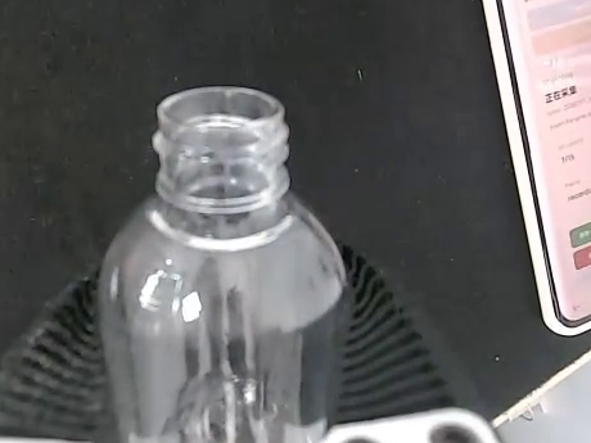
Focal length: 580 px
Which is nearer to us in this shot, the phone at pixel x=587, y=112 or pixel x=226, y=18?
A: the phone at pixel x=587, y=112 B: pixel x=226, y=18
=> B
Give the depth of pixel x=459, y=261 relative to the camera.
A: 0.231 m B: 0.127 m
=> A
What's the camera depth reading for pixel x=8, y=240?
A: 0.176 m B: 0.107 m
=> A
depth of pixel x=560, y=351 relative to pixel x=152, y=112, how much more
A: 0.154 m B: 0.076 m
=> B
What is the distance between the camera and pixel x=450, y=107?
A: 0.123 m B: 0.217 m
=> B
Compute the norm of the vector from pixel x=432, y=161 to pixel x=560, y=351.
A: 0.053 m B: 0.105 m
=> B
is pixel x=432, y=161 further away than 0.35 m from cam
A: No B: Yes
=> A
